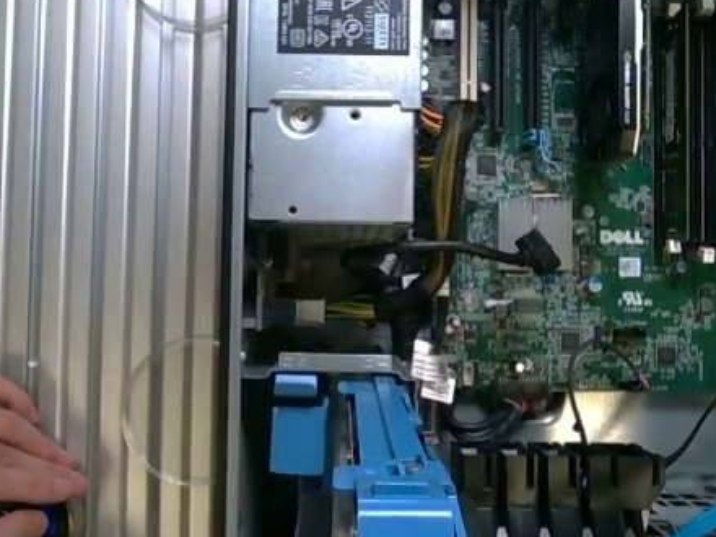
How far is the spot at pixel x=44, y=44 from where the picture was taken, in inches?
Roughly 16.4 in from the viewpoint.
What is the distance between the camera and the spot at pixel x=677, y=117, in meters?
The depth is 0.387 m.
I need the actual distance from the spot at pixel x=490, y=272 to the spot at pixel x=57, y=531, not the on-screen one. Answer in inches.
roughly 12.1 in
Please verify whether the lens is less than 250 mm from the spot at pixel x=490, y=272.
No.
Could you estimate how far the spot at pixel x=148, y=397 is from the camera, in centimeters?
The spot at pixel x=148, y=397 sits about 41.0 cm away.
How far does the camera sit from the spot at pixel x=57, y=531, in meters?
That's 0.380 m.
